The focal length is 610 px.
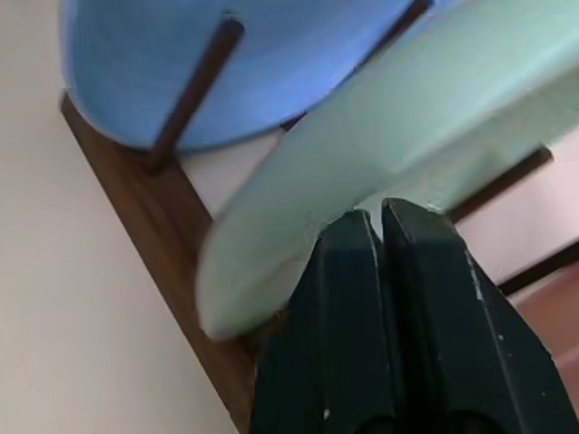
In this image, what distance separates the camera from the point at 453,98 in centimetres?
9.0

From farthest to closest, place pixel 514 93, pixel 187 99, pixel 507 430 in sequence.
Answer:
pixel 187 99, pixel 514 93, pixel 507 430

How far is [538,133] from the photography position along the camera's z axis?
16.9 centimetres

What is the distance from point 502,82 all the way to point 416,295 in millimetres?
39

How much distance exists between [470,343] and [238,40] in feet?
0.401

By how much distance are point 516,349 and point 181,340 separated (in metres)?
0.188

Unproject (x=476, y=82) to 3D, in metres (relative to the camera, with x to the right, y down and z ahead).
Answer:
(0.028, -0.020, 0.089)

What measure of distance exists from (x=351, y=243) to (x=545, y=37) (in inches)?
1.72

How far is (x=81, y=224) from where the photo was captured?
0.789 ft

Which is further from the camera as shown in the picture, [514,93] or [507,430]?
[514,93]

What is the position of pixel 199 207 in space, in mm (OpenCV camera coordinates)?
(-34, -4, 237)

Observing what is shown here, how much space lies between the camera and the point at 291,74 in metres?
0.250

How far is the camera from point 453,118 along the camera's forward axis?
3.53 inches

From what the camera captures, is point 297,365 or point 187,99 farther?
point 187,99

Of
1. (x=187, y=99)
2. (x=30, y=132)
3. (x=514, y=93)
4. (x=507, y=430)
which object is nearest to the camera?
(x=507, y=430)

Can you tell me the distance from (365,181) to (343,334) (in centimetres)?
3.7

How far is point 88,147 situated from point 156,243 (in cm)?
4.7

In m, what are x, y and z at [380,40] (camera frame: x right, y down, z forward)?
(0.039, -0.075, 0.253)

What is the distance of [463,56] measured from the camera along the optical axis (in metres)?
0.091

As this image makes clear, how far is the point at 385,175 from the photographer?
0.308 ft

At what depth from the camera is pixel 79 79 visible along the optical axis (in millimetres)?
162

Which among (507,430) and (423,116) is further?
(423,116)

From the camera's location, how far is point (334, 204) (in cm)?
9.8
